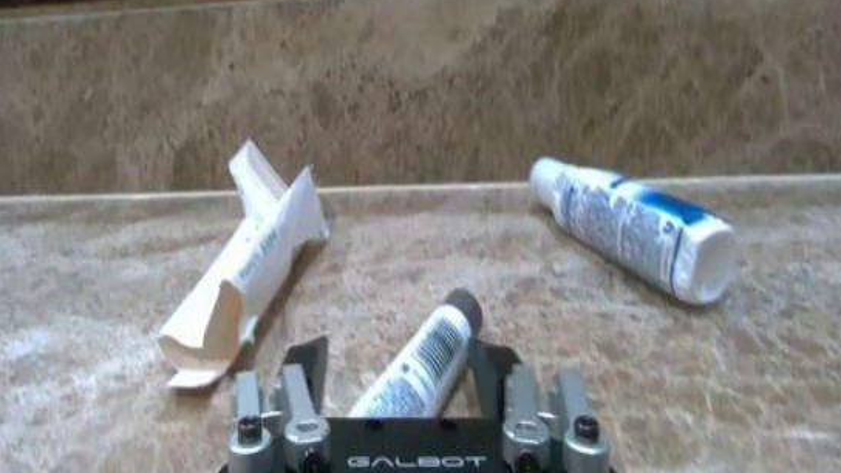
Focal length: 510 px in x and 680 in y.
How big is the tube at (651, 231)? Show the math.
True span ≈ 13.5 cm
Edge pixels: (534, 167), (733, 277)
Apparent span = sqrt((733 - 534)^2 + (277 - 167)^2) = 227 px
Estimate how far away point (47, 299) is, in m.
0.315
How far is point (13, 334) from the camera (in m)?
0.284
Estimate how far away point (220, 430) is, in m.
0.215
